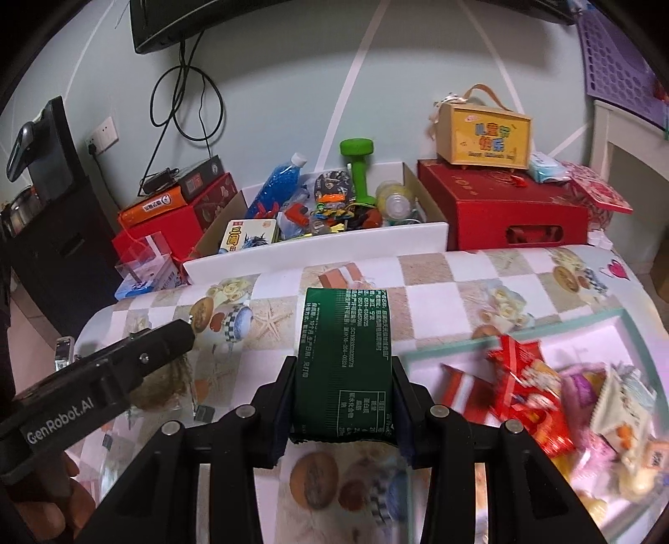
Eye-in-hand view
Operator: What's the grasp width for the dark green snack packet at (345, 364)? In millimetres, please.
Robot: Looks like 40 millimetres.
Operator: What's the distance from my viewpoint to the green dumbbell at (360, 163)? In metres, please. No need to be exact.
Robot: It's roughly 0.51 metres from the lens.
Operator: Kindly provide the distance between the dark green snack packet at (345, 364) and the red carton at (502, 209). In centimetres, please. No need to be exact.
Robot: Estimated: 40 centimetres.
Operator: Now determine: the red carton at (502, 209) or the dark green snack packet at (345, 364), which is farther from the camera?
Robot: The red carton, I'd say.
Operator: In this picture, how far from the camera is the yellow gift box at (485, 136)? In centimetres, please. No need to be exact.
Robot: I'd estimate 39 centimetres.
